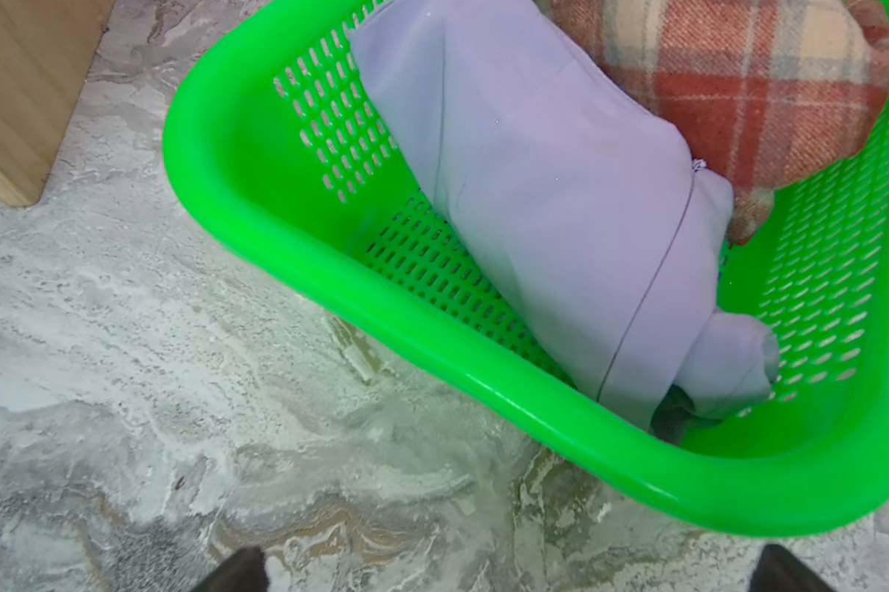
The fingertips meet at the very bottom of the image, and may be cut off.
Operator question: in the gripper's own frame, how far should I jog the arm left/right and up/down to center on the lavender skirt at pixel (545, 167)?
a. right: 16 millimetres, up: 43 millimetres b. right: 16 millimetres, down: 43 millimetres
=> a.
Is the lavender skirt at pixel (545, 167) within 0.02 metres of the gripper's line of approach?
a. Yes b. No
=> b.
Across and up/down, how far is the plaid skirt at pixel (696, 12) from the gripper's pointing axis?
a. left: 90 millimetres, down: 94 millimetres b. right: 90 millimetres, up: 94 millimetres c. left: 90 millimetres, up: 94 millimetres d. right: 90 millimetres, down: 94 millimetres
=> b.
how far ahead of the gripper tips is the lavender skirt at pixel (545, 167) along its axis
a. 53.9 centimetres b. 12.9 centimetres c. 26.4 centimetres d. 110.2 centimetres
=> b.
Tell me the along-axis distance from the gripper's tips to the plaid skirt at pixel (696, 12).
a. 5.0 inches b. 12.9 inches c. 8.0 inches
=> c.
